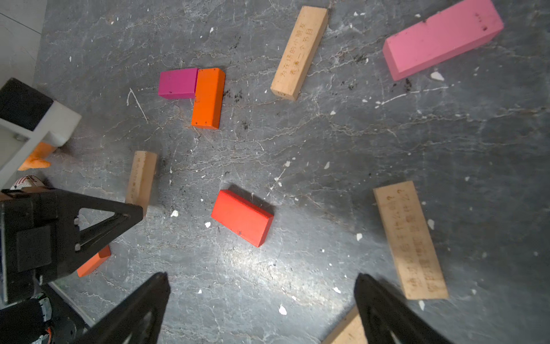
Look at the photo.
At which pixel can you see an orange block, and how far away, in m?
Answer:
[208, 98], 0.213 m
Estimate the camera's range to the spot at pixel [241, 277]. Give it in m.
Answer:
0.203 m
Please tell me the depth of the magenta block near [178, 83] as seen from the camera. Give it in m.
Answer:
0.230 m
